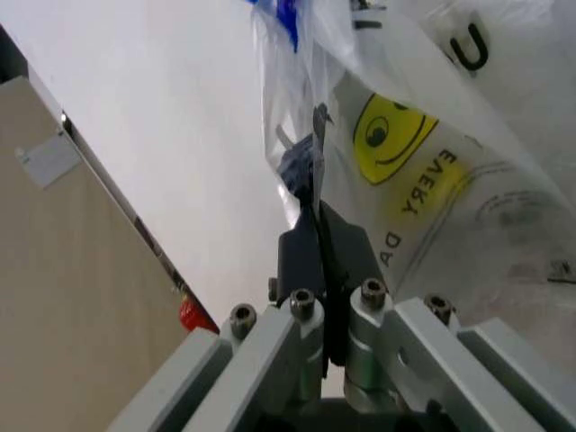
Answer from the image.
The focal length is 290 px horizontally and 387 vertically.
nearer of the spot at <252, 186> and the spot at <537, 54>: the spot at <537, 54>
which nearer the spot at <18, 283> vs the spot at <104, 88>: the spot at <104, 88>
the spot at <215, 182> z distance from camera: 0.615 metres
